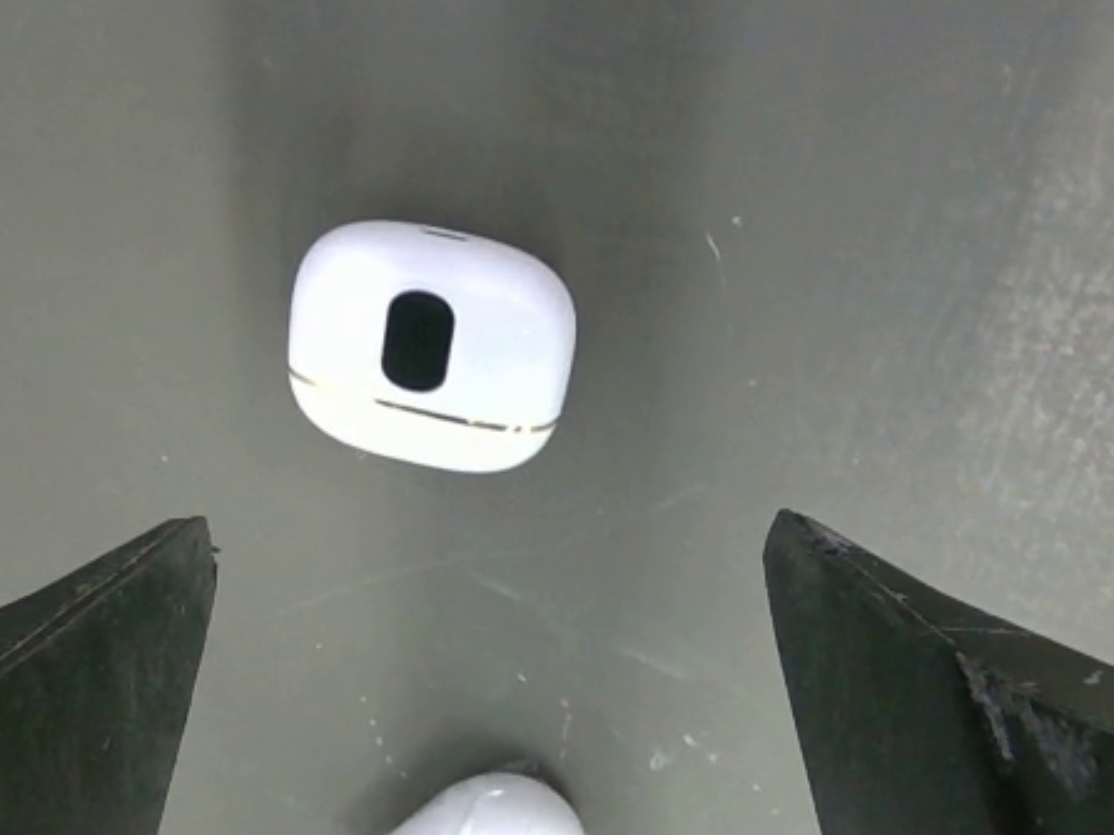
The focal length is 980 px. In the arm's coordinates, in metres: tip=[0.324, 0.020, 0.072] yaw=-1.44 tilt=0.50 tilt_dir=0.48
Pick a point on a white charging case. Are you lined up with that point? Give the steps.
White charging case: at (429, 335)
Spot straight below the gripper: (521, 448)
Gap right in the image: about -0.016 m
Gap up in the image: about 0.022 m
Image right, in the arm's axes = (cos(yaw), sin(yaw)) = (cos(-1.44), sin(-1.44)) = (0.130, -0.991)
Image up, in the arm's axes = (-sin(yaw), cos(yaw)) = (0.991, 0.130)
Move = gap right * image right + gap up * image up = -0.016 * (0.130, -0.991) + 0.022 * (0.991, 0.130) = (0.020, 0.019) m
Goal = tip + move = (0.324, 0.020) + (0.020, 0.019) = (0.344, 0.039) m
Length of the move = sqrt(0.020^2 + 0.019^2) = 0.028 m
Lined up (within 0.02 m)? 0.028 >= 0.02, so no
